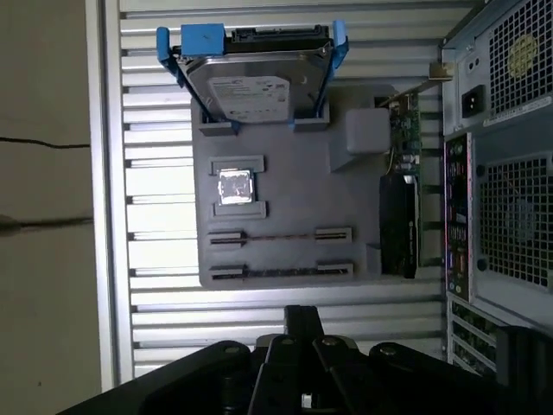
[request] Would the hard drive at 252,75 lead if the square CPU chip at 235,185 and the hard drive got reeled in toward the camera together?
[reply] yes
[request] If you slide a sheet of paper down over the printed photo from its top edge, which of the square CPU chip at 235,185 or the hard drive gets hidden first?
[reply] the hard drive
